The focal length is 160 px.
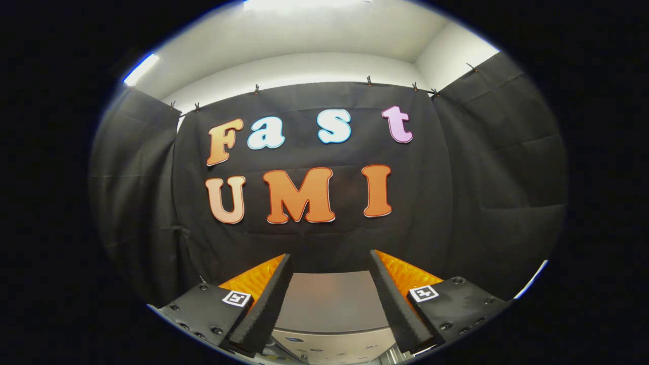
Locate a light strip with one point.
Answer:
(141, 69)

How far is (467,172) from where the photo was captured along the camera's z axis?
0.779 m

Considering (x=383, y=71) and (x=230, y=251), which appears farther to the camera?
(x=383, y=71)

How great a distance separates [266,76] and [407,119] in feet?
3.877

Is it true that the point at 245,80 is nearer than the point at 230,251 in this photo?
No

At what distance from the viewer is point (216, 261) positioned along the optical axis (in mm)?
814

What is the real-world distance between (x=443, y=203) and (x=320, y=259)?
86.4cm

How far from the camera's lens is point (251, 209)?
85.0cm

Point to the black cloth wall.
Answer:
[487,167]

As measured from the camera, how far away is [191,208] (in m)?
0.812

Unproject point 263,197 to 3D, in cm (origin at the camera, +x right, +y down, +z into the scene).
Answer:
(-36.1, 8.0, 85.4)

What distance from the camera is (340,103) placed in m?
0.929

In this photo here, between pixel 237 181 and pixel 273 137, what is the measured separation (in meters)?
0.372

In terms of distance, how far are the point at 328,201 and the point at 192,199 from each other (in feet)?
3.082

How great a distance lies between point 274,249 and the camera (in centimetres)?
83.7

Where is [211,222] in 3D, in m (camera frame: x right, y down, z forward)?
(-0.776, 0.284, 0.844)

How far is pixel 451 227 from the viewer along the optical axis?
2.763 feet

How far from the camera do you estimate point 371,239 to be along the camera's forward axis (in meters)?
0.843
